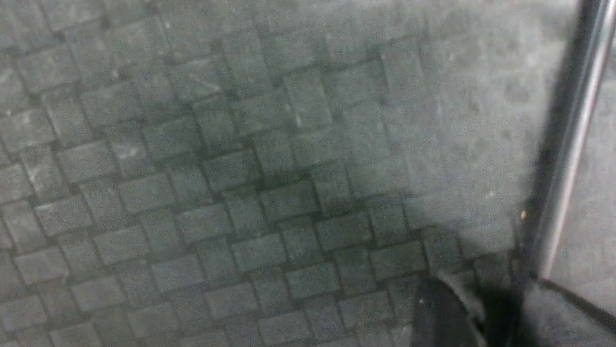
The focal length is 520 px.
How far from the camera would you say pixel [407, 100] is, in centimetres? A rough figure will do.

Close to 11cm.

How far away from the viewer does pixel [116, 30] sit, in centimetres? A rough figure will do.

About 10cm.

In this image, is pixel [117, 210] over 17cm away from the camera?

nope

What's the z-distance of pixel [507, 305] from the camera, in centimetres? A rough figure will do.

That's 12cm.

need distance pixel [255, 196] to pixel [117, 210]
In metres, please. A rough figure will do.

approx 0.03m

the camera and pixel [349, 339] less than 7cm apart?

nope

